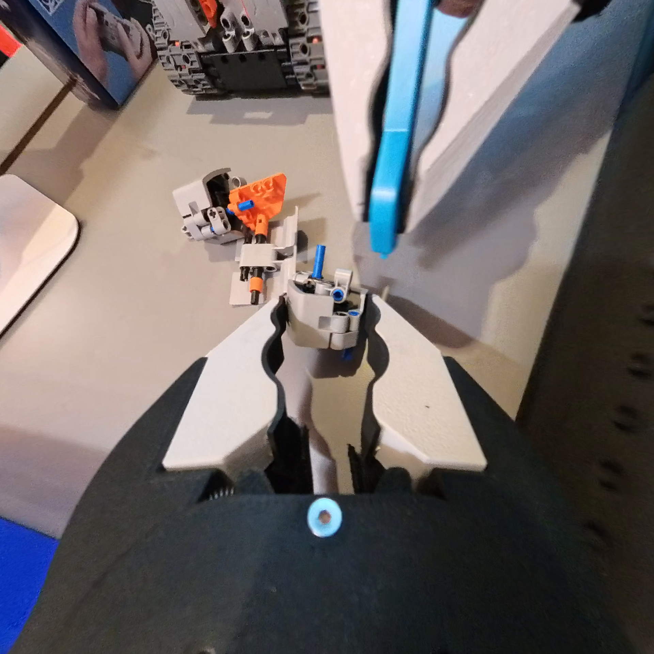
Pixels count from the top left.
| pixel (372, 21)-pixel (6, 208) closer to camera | pixel (372, 21) |
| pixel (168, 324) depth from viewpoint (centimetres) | 18.6 |
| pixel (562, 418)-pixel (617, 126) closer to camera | pixel (562, 418) |
